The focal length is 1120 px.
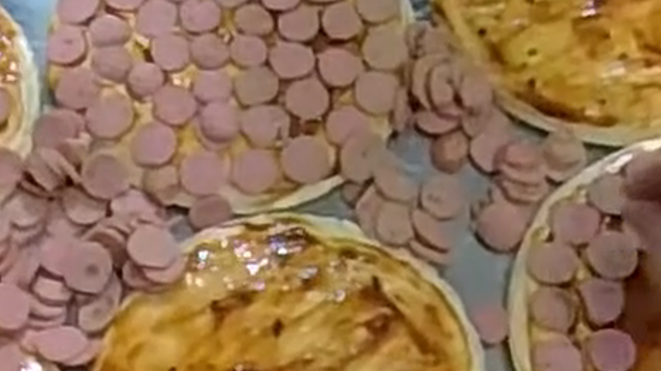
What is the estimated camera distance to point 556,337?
0.577 metres

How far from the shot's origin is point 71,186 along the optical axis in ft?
1.961

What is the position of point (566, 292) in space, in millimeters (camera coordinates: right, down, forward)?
(120, 55, 587)

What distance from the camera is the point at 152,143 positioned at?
23.85 inches

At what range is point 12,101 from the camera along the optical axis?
0.609m

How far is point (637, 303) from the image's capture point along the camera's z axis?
22.86 inches

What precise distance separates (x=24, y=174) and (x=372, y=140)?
19.0 cm

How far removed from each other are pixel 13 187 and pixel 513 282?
27.1 centimetres

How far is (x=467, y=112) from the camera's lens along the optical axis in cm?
64.1

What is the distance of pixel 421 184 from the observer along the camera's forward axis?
24.86 inches

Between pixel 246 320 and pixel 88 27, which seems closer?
pixel 246 320

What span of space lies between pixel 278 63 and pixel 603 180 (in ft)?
0.611

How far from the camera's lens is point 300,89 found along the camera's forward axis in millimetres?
621

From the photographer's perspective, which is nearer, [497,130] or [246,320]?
[246,320]

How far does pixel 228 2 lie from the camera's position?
64.0 cm

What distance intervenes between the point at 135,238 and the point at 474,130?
0.661 feet

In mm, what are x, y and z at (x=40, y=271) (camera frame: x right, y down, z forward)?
(-151, 45, 576)

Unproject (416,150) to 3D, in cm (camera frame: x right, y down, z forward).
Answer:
(4.9, -2.0, 64.2)

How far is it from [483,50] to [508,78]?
2.3 cm

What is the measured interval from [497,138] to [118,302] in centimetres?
22.9

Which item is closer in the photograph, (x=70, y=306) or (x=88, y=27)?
(x=70, y=306)
